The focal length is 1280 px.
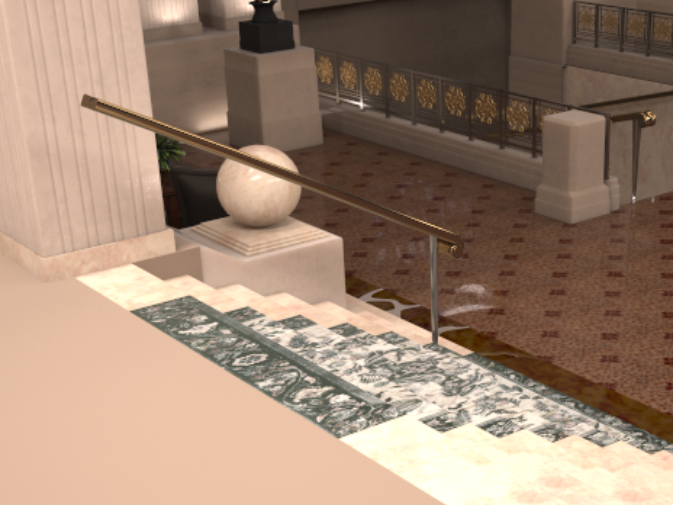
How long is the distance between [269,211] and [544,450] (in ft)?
9.54

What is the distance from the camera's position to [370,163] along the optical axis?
12569 mm

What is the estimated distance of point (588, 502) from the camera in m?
4.53

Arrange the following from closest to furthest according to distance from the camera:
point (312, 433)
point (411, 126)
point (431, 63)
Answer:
point (312, 433) → point (411, 126) → point (431, 63)

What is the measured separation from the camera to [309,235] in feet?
25.2

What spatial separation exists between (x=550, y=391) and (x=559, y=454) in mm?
1911

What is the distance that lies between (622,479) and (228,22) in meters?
10.2

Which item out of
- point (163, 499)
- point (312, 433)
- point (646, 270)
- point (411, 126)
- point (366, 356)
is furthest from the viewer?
point (411, 126)

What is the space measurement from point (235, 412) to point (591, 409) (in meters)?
2.46

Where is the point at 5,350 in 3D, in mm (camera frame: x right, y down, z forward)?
(-1495, 449, 5874)

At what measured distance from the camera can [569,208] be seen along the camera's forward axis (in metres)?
10.4

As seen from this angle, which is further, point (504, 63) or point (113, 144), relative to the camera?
point (504, 63)

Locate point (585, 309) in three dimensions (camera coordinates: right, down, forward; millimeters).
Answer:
(1688, 385, 8617)

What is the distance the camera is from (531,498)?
4.31 meters

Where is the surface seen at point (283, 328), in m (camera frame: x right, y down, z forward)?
(-0.26, 0.38, 6.32)

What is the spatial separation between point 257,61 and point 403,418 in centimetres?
825

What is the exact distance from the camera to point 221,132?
14071mm

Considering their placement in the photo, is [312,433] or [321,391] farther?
[321,391]

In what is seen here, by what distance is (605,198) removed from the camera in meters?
10.6

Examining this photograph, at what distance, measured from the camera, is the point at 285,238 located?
25.0ft

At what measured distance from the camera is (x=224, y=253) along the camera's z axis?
736cm

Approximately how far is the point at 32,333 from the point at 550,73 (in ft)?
39.4

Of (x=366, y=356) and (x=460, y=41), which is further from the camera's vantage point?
(x=460, y=41)
